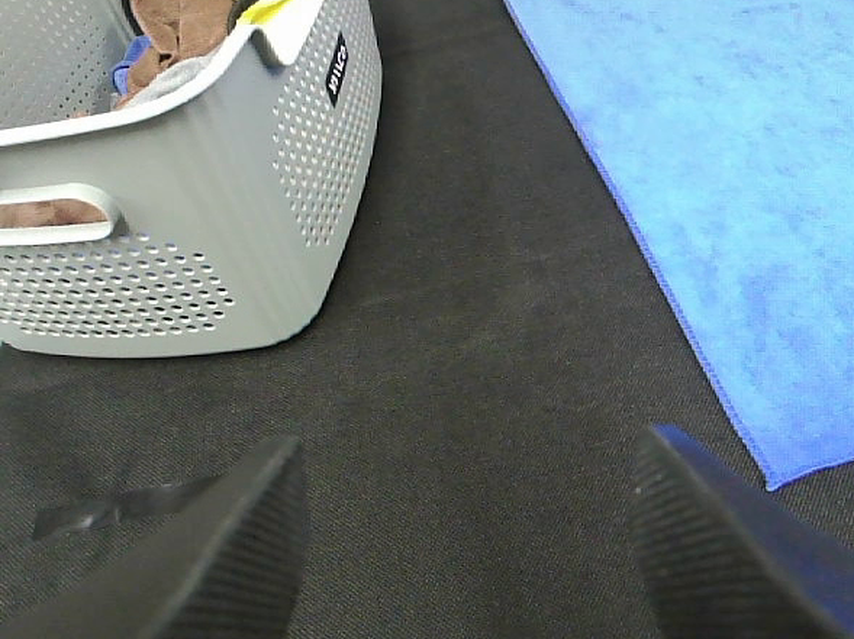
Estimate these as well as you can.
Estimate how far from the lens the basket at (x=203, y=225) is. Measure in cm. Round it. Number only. 35
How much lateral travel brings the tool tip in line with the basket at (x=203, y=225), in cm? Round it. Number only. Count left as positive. +12
